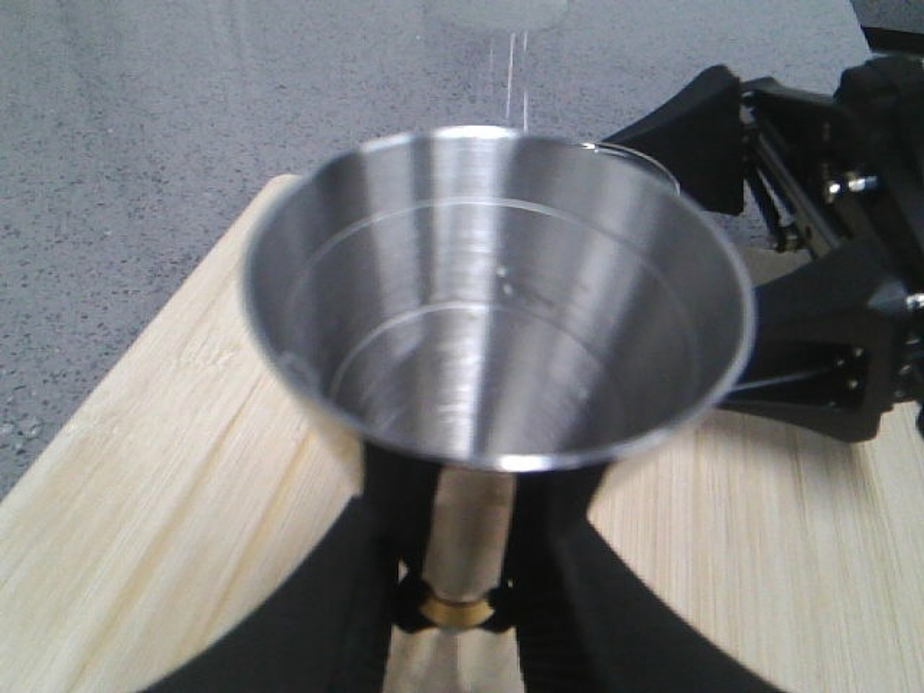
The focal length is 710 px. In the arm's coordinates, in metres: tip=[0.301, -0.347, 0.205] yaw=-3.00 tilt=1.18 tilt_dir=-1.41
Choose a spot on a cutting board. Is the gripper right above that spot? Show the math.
Cutting board: at (188, 487)
Spot straight below the gripper: (460, 519)
Offset right in the picture ≈ -0.076 m
Offset up in the picture ≈ 0.052 m
Picture right, in the arm's axes = (cos(yaw), sin(yaw)) = (cos(-3.00), sin(-3.00)) = (-0.990, -0.141)
Picture up, in the arm's axes = (-sin(yaw), cos(yaw)) = (0.141, -0.990)
Move = offset right × picture right + offset up × picture up = -0.076 × (-0.990, -0.141) + 0.052 × (0.141, -0.990) = (0.083, -0.041) m
Target = tip + move = (0.301, -0.347) + (0.083, -0.041) = (0.384, -0.388) m
Distance to move = √(0.083² + (-0.041)²) = 0.093 m
Lined up (within 0.02 m)? 0.093 ≥ 0.02, so no
